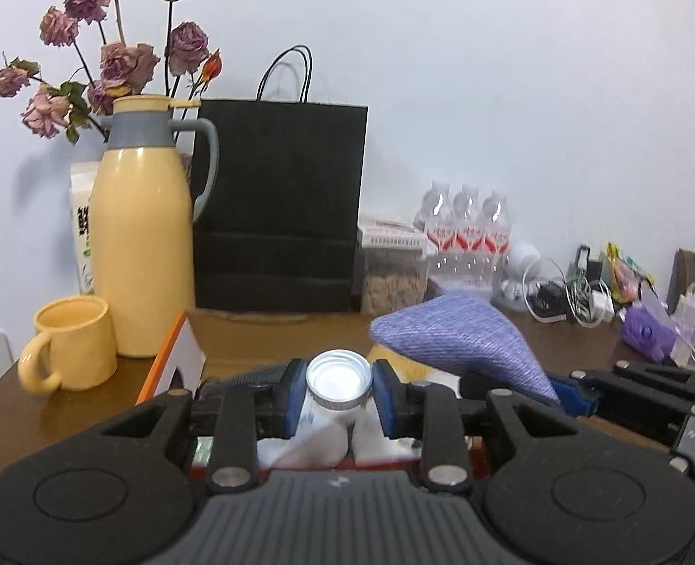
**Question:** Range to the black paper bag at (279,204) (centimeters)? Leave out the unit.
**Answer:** 53.0

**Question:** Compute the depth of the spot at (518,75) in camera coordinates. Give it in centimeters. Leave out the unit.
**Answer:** 61.2

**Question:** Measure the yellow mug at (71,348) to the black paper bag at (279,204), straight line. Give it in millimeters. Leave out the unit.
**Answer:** 347

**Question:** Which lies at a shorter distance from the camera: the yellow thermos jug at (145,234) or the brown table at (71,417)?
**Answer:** brown table

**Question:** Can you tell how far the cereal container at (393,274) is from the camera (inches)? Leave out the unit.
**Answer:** 22.5

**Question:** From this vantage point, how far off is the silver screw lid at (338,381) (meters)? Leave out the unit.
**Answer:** 0.147

